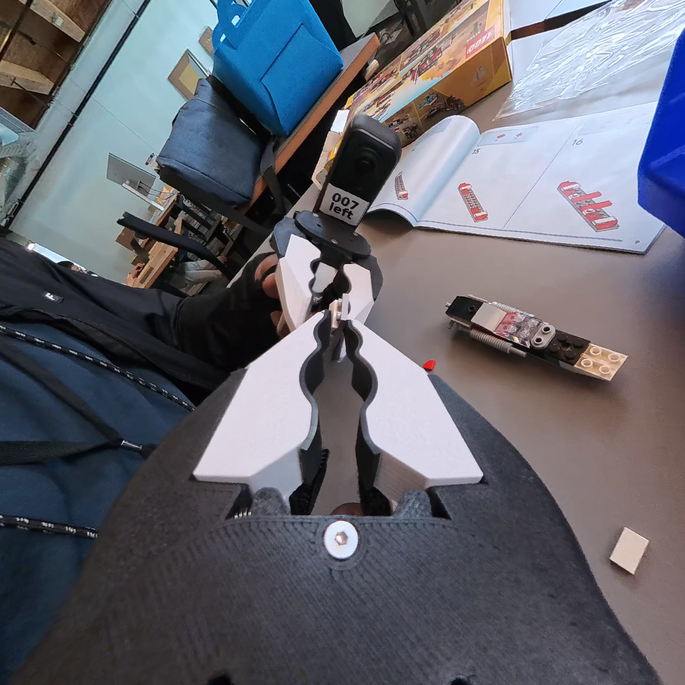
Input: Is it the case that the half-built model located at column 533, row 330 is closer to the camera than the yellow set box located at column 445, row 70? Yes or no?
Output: yes
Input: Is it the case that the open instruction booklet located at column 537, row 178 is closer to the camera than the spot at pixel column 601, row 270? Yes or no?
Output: no
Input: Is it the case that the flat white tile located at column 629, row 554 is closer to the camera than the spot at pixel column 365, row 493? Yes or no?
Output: yes
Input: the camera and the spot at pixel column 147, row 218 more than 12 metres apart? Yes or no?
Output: no
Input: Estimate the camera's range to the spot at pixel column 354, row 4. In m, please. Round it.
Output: 2.71 metres or so.
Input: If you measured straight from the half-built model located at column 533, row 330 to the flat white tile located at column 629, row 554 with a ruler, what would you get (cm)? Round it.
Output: The distance is about 11 centimetres.
